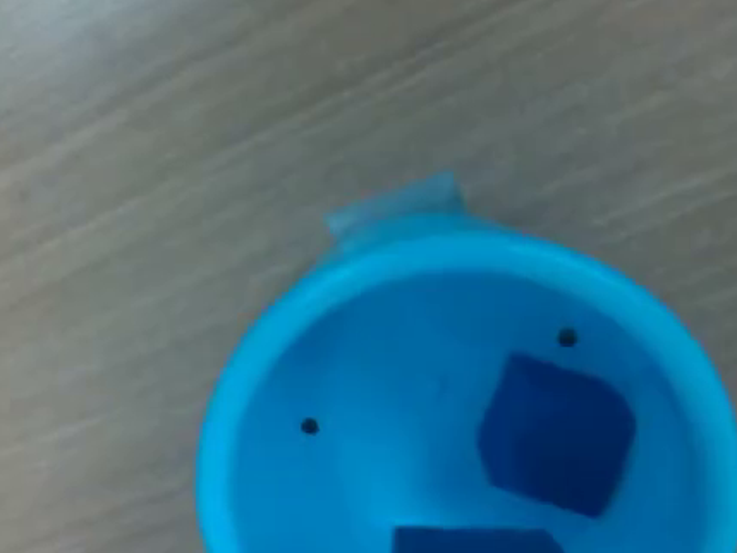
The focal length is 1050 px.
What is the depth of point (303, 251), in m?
0.26
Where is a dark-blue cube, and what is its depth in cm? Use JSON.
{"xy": [555, 438], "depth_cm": 23.6}
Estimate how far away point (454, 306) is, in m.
0.26
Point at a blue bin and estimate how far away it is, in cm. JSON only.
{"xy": [349, 406], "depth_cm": 26.5}
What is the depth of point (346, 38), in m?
0.25
